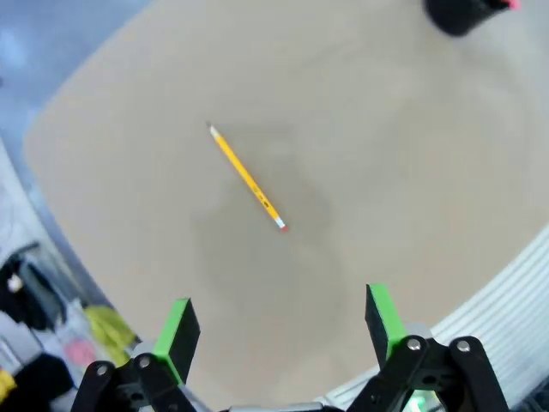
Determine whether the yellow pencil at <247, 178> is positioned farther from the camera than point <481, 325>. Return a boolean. False
